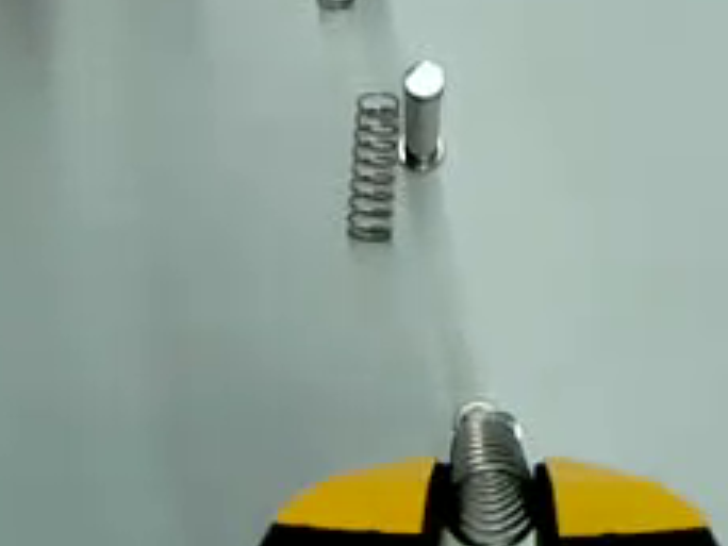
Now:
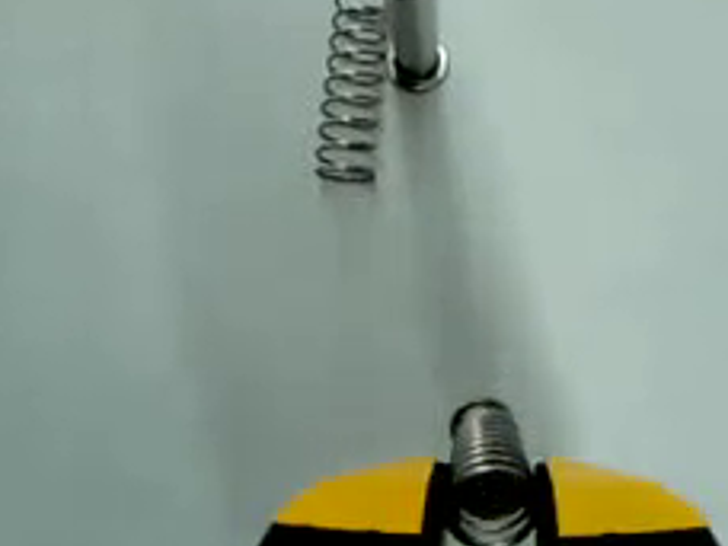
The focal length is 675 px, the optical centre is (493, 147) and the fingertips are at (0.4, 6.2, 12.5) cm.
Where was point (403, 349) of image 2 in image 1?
[416, 373]
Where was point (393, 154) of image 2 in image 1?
[405, 222]
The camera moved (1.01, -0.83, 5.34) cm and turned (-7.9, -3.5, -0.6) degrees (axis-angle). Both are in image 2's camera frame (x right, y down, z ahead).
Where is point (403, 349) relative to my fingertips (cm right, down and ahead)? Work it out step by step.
Match in image 1: (416, 373)
Lens distortion: small
With the camera's turn undone = (416, 373) rotated by (7.9, 3.5, 0.6) degrees = (458, 272)
Disparity in y = 272 - 349 = -77 px
Pixels from centre = 272 - 147 = 125 px
Depth = (focal length × move down - pixels from centre × move ahead) / disparity = (675 × (-0.83) - 125 × 5.34) / (-77) = (-560.25 - 667.5) / (-77) = -1227.75 / (-77) = 15.9 cm
Right of the camera ≈ -2.2 cm
Down from the camera ≈ 5.0 cm
From the fingertips = (right, down, depth) - fingertips = (-2.2, 5.0, 15.9) - (0.4, 6.2, 12.5) = (-2.6, -1.2, 3.4) cm
Between the fingers? no
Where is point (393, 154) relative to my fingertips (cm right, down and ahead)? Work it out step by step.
Match in image 1: (405, 222)
Lens distortion: small
With the camera's turn undone = (405, 222) rotated by (7.9, 3.5, 0.6) degrees = (447, 128)
Disparity in x = 447 - 393 = 54 px
Pixels from centre = 447 - 493 = -46 px
Depth = (focal length × move right - pixels from centre × move ahead) / disparity = (675 × 1.01 - (-46) × 5.34) / 54 = (681.75 - (-245.64)) / 54 = 927.39 / 54 = 17.2 cm
Right of the camera = (x - centre x) × depth / focal length = (393 - 493) × 17.2 / 675 = -2.5 cm
Down from the camera = (y - centre y) × depth / focal length = (154 - 147) × 17.2 / 675 = 0.2 cm
From the fingertips = (right, down, depth) - fingertips = (-2.5, 0.2, 17.2) - (0.4, 6.2, 12.5) = (-2.9, -6.0, 4.7) cm
Between the fingers? no
